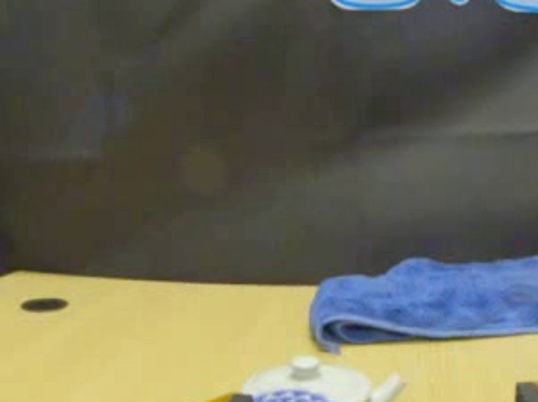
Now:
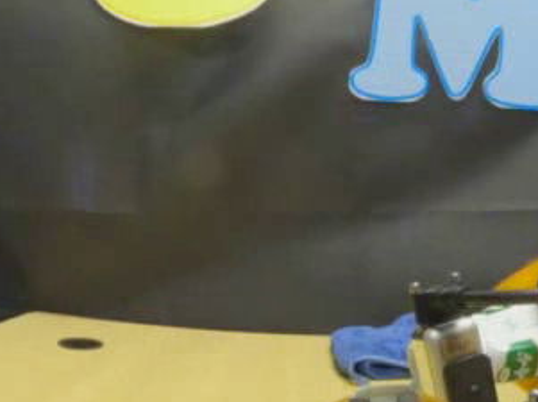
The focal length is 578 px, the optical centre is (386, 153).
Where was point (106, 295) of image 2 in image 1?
[87, 249]
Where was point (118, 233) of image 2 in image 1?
[90, 181]
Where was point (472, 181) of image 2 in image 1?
[484, 100]
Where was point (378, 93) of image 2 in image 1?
[364, 2]
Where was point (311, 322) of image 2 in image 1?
[304, 269]
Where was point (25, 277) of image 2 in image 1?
[7, 235]
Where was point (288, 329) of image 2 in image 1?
[277, 279]
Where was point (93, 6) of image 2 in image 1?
out of view
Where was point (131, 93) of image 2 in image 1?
[93, 29]
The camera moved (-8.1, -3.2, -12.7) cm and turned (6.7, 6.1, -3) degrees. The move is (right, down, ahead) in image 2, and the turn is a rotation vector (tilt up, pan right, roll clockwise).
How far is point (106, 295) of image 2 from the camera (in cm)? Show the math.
In image 1: (87, 249)
Lens distortion: too large to triangulate
Estimated depth ≈ 76.3 cm
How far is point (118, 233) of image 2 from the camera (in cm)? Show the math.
In image 1: (90, 181)
Lens distortion: too large to triangulate
Estimated depth ≈ 77.2 cm
